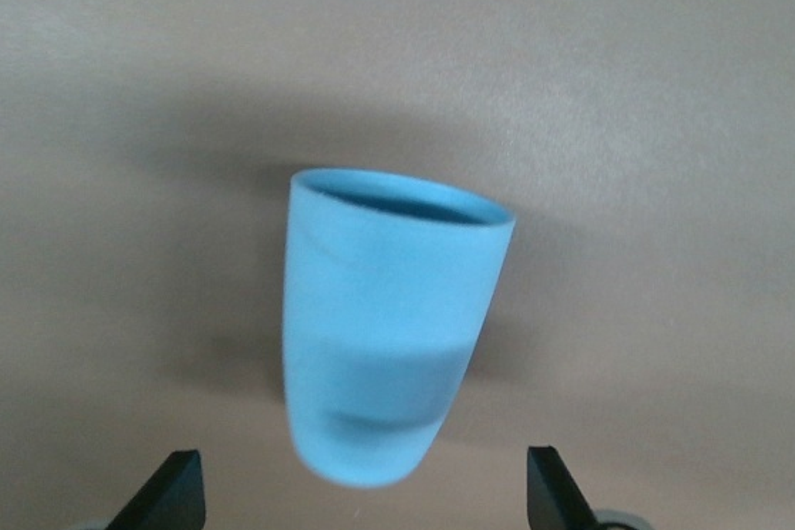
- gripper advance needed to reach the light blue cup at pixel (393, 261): 0.9 cm
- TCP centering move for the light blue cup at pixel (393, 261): Right by 0.8 cm and up by 5.8 cm
